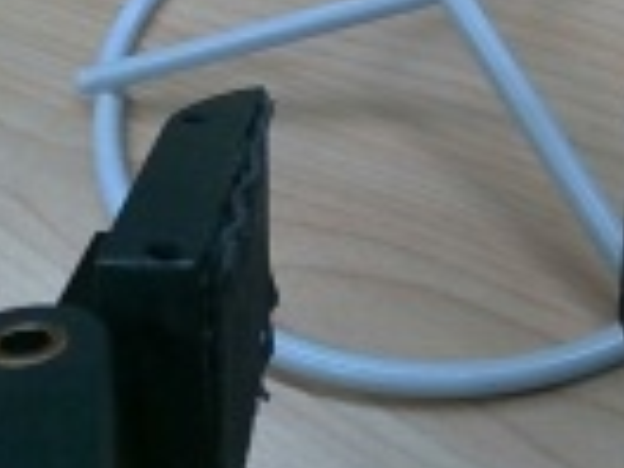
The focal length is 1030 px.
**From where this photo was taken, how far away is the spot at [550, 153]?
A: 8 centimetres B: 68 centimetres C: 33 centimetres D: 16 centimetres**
D

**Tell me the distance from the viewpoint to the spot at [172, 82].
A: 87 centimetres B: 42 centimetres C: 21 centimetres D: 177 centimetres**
C

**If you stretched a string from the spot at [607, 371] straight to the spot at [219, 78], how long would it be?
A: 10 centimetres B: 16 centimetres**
A

